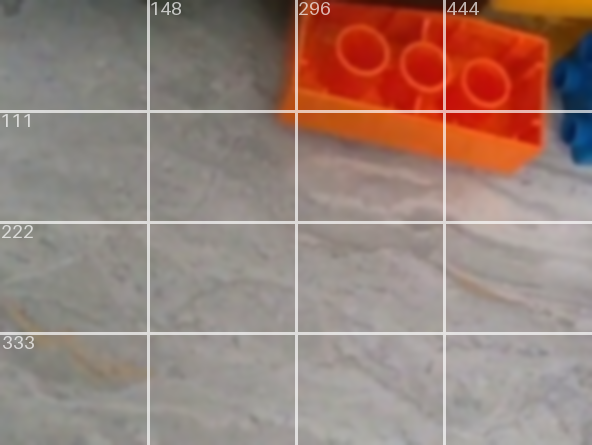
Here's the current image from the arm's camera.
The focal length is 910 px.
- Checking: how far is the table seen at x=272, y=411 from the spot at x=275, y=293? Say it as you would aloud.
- Three centimetres.
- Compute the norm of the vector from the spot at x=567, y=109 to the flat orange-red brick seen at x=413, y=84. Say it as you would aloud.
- Six centimetres.
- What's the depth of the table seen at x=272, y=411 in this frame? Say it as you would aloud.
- Twenty-one centimetres.
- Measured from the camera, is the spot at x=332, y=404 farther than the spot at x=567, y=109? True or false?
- False.
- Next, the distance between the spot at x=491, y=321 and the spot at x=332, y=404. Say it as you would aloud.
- Five centimetres.
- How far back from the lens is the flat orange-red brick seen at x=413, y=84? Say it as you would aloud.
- Twenty-two centimetres.
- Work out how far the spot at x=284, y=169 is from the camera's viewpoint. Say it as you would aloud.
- Twenty-three centimetres.
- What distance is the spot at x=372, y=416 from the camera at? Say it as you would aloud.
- Twenty-one centimetres.
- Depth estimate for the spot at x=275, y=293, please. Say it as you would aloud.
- Twenty-two centimetres.
